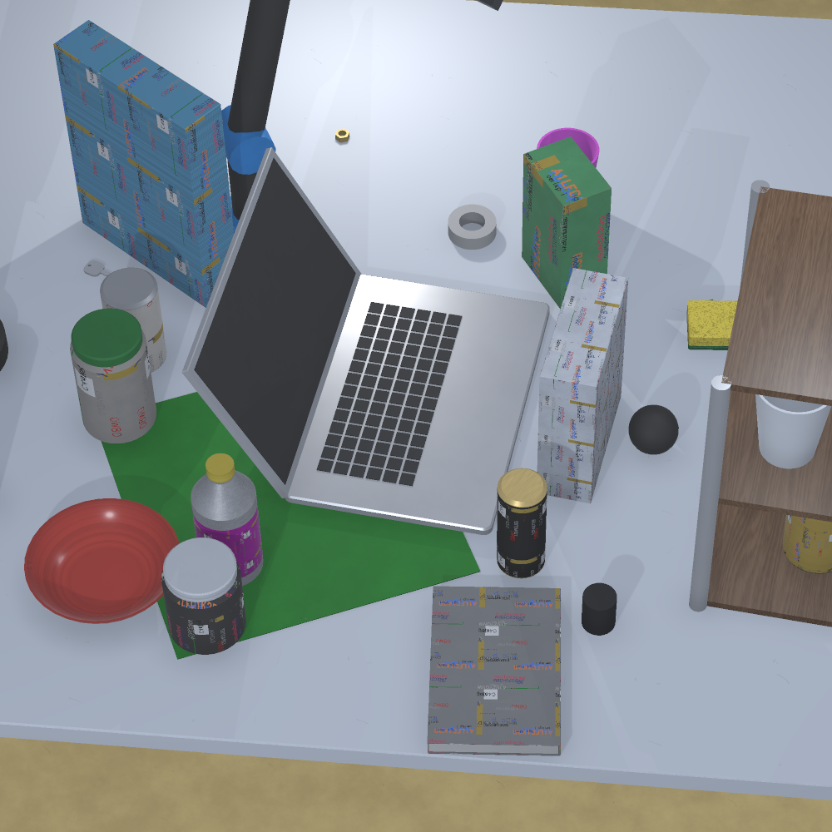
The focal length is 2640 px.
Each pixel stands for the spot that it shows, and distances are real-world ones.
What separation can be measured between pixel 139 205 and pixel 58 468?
13.37 inches

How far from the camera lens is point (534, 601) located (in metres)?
2.85

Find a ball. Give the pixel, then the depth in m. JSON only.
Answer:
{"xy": [653, 429], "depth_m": 2.958}

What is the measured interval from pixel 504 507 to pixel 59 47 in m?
0.76

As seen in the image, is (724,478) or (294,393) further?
(294,393)

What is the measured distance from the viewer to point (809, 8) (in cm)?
479.6

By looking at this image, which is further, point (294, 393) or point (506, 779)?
point (506, 779)

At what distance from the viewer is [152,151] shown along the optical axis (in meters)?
3.02

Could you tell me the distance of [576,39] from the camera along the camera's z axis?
136.01 inches

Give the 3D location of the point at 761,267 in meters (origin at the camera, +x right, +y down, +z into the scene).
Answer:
(0.351, -0.151, 2.682)

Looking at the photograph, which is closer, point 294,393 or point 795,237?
point 795,237

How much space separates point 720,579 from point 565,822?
92.4 centimetres

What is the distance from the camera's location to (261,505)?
296.1 cm

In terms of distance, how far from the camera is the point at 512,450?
2993mm

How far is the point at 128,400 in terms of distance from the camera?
2.97 m

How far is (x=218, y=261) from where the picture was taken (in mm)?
3125

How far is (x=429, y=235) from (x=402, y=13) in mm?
409

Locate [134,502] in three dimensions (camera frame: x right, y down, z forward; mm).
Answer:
(-311, 96, 2919)
